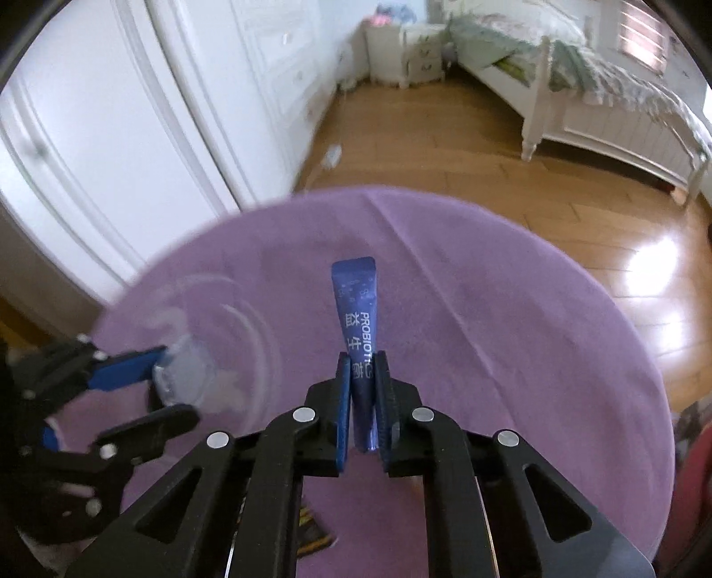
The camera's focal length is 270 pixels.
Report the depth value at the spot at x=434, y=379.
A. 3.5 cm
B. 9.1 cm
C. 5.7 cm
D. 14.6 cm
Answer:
D. 14.6 cm
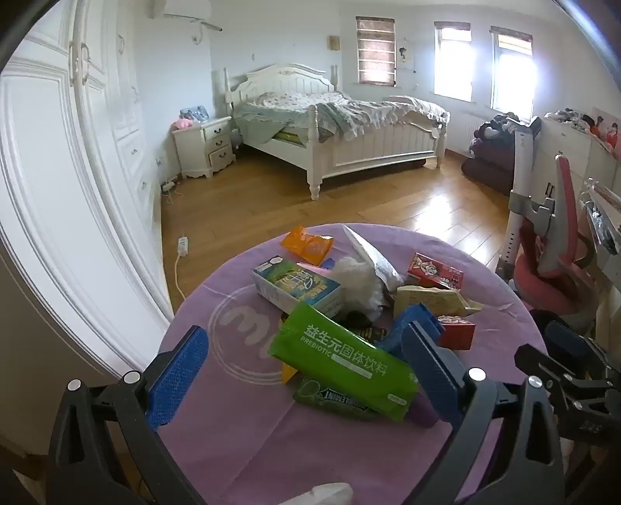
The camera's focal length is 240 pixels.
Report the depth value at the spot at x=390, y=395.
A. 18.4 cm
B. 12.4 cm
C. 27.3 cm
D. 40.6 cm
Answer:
A. 18.4 cm
